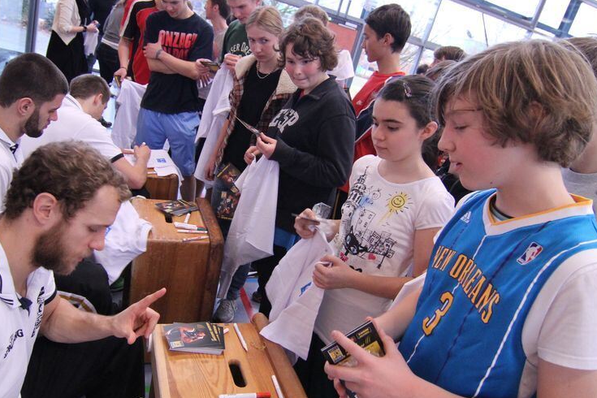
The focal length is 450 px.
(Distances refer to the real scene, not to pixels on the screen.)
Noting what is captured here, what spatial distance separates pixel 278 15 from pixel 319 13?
0.57 meters

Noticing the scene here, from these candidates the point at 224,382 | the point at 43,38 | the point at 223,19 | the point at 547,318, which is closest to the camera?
the point at 547,318

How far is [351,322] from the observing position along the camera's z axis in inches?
64.8

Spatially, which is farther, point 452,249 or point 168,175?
point 168,175

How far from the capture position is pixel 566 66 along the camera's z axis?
0.79 meters

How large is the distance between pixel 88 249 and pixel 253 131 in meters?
1.21

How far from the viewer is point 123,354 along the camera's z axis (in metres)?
1.75

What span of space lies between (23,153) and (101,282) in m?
0.82

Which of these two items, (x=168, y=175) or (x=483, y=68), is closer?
(x=483, y=68)

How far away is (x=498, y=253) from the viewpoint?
0.90 metres

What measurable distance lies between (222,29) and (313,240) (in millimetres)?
2824

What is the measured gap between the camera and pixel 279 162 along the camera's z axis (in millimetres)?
2141

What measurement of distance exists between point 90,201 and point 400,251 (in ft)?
3.22

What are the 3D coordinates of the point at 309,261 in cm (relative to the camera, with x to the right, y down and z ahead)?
(4, 26, 186)

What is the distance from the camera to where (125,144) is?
398 centimetres

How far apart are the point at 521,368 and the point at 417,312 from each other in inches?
11.6

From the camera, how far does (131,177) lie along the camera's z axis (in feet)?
7.96

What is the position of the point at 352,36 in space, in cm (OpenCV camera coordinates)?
(91, -275, 766)

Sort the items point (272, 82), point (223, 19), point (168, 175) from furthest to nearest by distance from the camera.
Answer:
1. point (223, 19)
2. point (168, 175)
3. point (272, 82)

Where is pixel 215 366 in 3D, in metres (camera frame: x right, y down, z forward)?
(-0.29, 0.58, 1.53)

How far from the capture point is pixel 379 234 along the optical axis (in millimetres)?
1536

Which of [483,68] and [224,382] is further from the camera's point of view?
[224,382]

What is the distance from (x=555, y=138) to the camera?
2.59 feet
